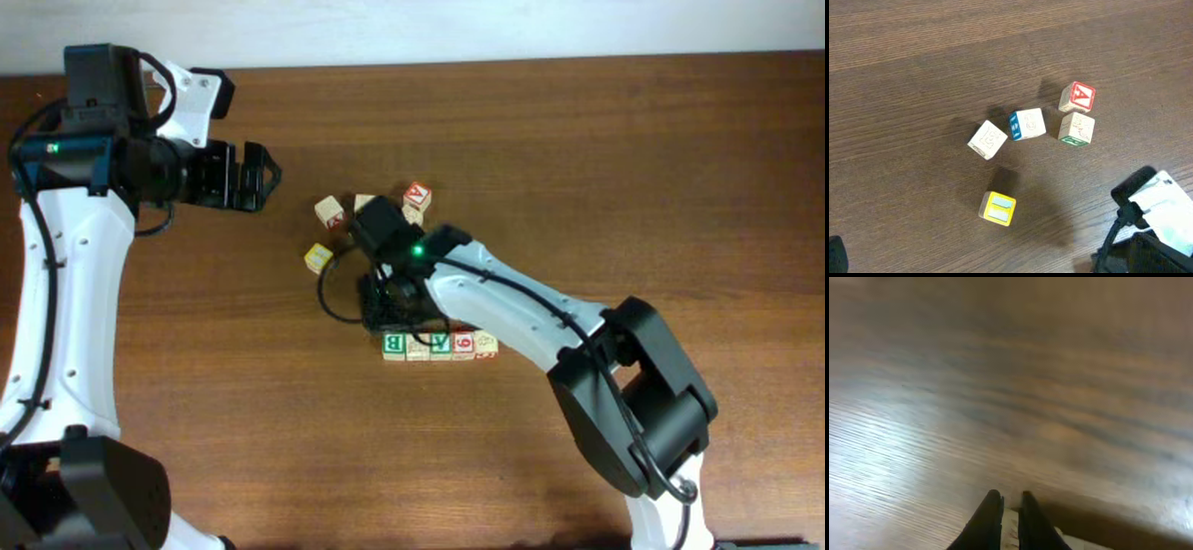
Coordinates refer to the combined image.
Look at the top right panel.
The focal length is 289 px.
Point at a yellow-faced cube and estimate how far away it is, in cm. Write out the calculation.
Location: (998, 208)
Opposite edges: (993, 221), (1002, 194)
Span in the image = √((1002 - 993)² + (221 - 194)²) = 28 px
Physical span ≈ 3.0 cm
Distance from the camera = focal length · physical span / span in the image = 289 · 3.0 / 28 = 31.0 cm
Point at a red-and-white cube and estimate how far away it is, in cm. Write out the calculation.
Location: (1078, 95)
Opposite edges: (1061, 97), (1094, 97)
Span in the image = 1094 - 1061 = 33 px
Physical span ≈ 3.9 cm
Distance from the camera = focal length · physical span / span in the image = 289 · 3.9 / 33 = 34.2 cm
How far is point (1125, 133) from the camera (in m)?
0.394
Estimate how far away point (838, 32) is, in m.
0.329
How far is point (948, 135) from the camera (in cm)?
33.8
